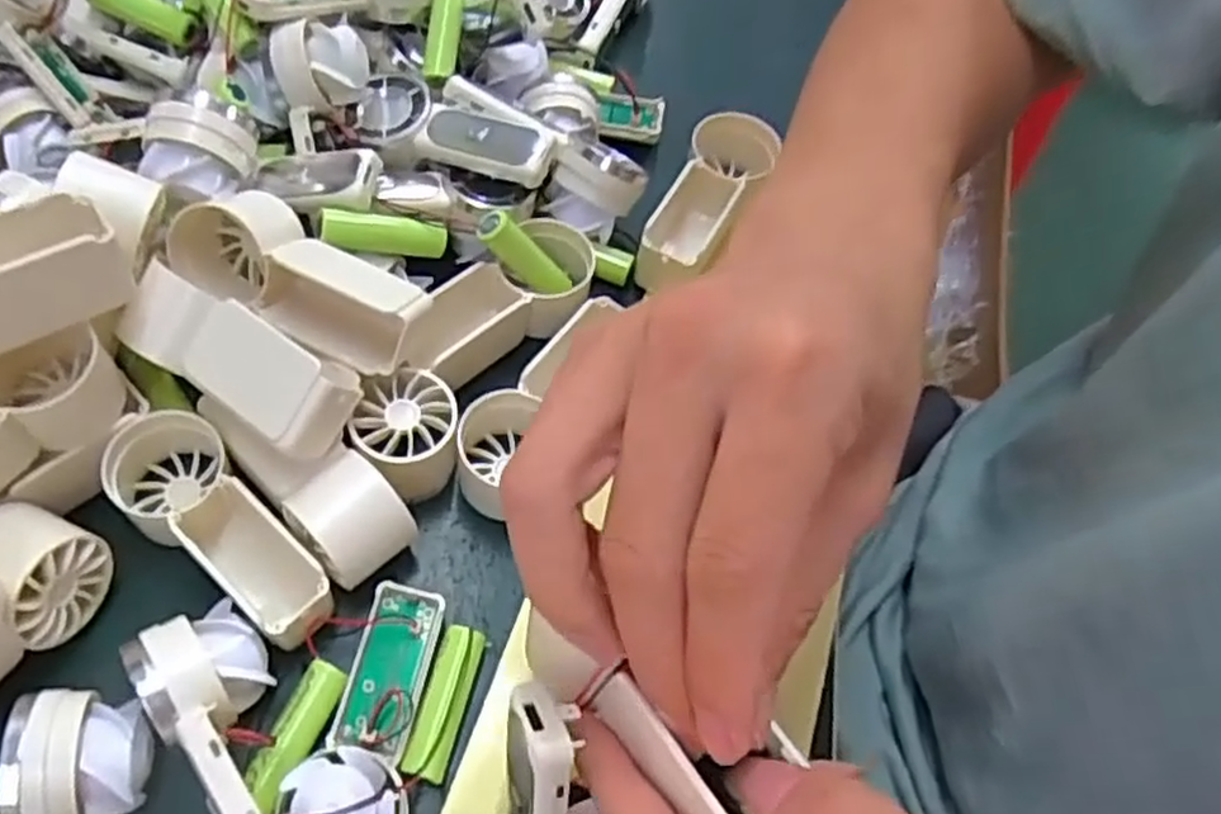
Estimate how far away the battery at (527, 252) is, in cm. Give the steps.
Edges: (484, 213), (561, 295)
True size ≈ 4.5 cm
Apparent size = √((561 - 484)² + (295 - 213)²) = 112 px
Focal length ≈ 880 px
Distance = focal length · true size / apparent size = 880 · 4.5 / 112 = 35.4 cm
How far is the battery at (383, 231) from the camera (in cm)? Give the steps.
Edges: (318, 226), (448, 245)
True size ≈ 5.1 cm
Apparent size = √((448 - 318)² + (245 - 226)²) = 131 px
Distance = focal length · true size / apparent size = 880 · 5.1 / 131 = 34.3 cm
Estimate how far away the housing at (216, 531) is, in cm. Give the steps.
Edges: (117, 430), (331, 617)
True size ≈ 10.0 cm
Apparent size = √((331 - 117)² + (617 - 430)²) = 284 px
Distance = focal length · true size / apparent size = 880 · 10.0 / 284 = 31.0 cm
